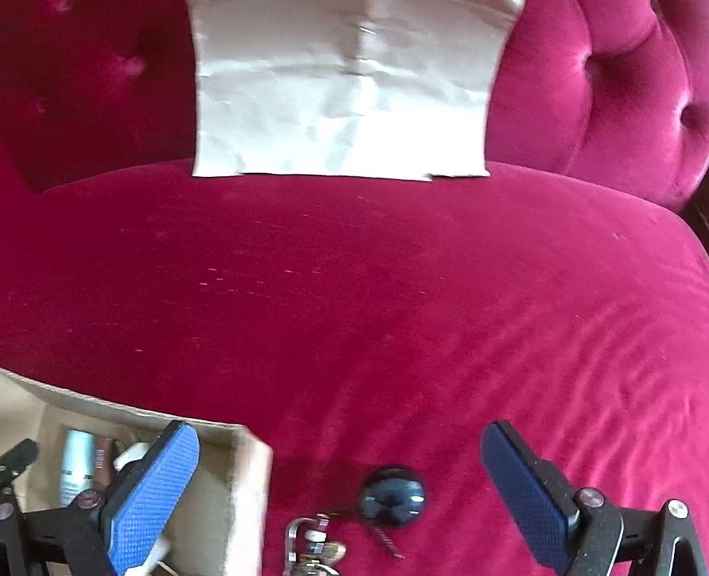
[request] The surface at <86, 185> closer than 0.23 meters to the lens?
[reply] No
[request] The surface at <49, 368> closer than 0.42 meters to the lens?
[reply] Yes
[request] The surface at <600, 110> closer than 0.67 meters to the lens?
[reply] Yes
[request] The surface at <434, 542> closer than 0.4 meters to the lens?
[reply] Yes
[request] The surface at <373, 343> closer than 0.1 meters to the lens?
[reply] No
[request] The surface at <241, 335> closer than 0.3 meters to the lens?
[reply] Yes
